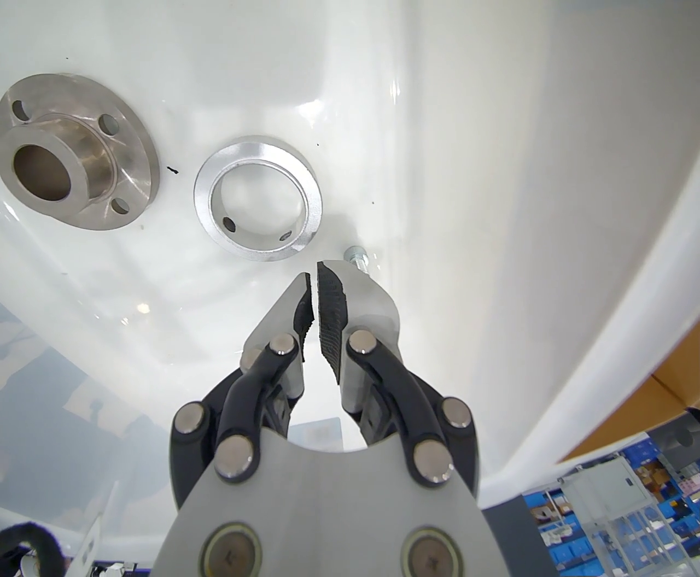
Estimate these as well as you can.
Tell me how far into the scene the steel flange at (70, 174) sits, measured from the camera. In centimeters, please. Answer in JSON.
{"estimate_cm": 7.8}

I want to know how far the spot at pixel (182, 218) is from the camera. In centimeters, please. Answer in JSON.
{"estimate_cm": 11.7}

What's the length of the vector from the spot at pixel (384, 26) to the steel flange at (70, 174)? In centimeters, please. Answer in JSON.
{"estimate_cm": 11.2}

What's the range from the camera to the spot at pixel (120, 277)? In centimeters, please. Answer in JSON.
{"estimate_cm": 13.2}

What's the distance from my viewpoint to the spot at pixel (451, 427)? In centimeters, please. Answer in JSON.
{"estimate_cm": 6.6}

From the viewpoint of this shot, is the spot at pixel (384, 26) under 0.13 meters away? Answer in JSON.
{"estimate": true}

